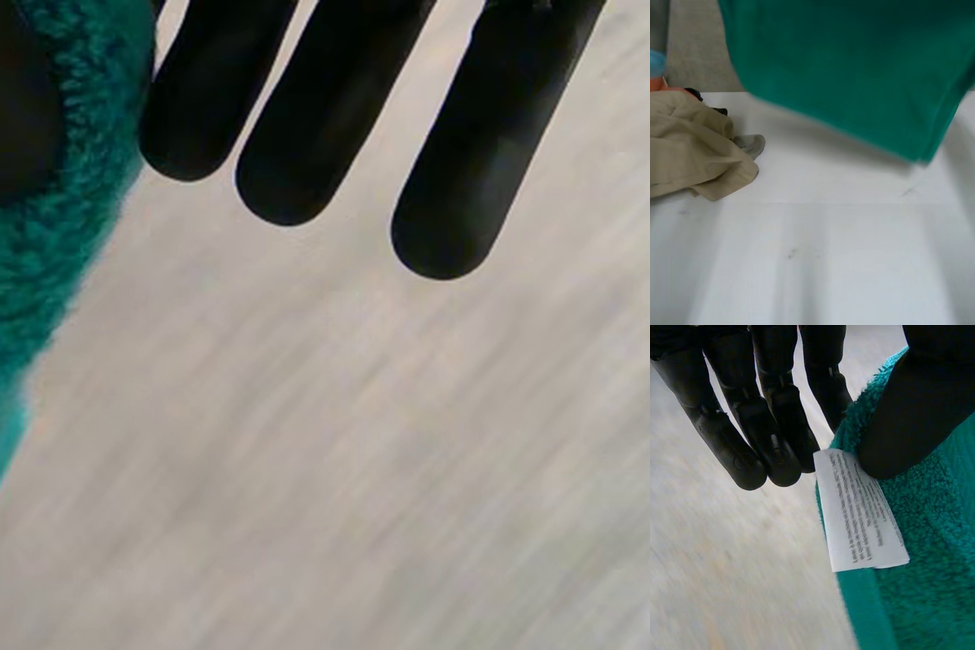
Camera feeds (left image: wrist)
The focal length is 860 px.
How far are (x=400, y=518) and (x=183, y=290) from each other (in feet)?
0.65

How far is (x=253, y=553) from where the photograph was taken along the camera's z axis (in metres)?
0.54

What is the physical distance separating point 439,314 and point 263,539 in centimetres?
18.5

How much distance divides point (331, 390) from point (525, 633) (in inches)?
7.62

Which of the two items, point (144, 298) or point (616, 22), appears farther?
point (616, 22)

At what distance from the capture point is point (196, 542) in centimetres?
53.0

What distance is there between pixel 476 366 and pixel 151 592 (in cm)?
25.2

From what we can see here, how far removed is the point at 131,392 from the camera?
52.5 centimetres

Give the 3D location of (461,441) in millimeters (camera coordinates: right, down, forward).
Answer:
(85, 74, 581)

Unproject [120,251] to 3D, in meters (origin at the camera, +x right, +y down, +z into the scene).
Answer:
(-0.129, -0.046, 0.530)

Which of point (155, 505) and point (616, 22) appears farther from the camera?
point (616, 22)

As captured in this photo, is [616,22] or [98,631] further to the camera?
[616,22]

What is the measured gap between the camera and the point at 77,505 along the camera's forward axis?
0.51m

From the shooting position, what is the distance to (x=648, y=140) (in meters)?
0.64

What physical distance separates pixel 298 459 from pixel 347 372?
0.207 ft

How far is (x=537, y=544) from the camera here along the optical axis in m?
0.59

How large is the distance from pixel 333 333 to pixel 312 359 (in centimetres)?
2.2

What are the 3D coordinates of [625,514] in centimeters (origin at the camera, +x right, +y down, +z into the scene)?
(19.0, 12.1, 60.6)

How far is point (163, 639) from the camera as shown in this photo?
52.0 cm

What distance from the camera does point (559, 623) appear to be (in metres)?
0.59

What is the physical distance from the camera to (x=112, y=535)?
20.30 inches
